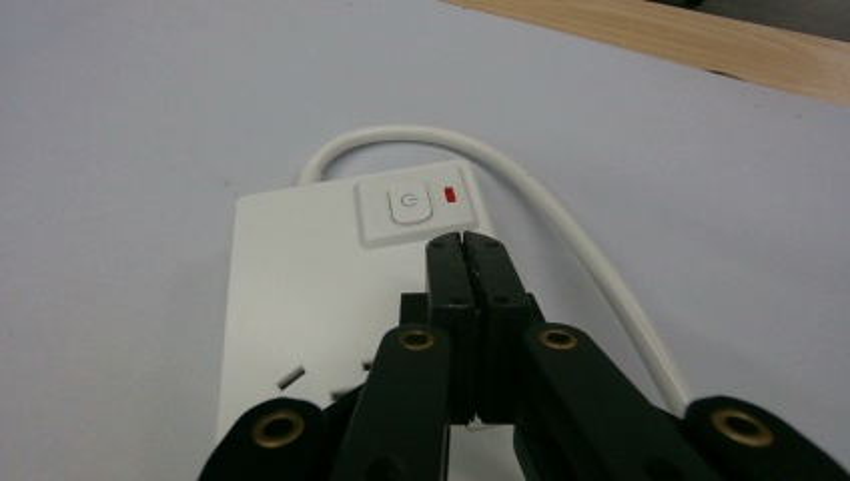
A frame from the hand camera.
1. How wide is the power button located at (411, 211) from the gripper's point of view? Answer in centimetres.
1.3 centimetres
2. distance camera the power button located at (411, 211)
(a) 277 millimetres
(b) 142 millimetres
(b) 142 millimetres
